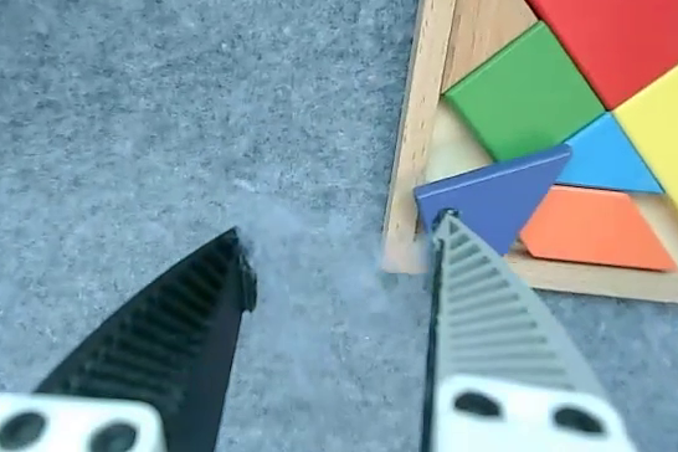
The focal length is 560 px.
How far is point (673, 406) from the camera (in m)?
0.206
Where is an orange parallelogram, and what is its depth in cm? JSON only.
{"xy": [592, 230], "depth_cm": 17.9}
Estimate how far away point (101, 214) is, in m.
0.195
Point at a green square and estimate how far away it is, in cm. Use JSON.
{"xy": [525, 91], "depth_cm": 16.8}
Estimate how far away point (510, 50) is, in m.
0.166
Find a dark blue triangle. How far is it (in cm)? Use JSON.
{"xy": [502, 198], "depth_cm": 16.9}
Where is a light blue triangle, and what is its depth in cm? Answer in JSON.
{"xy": [611, 163], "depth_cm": 17.3}
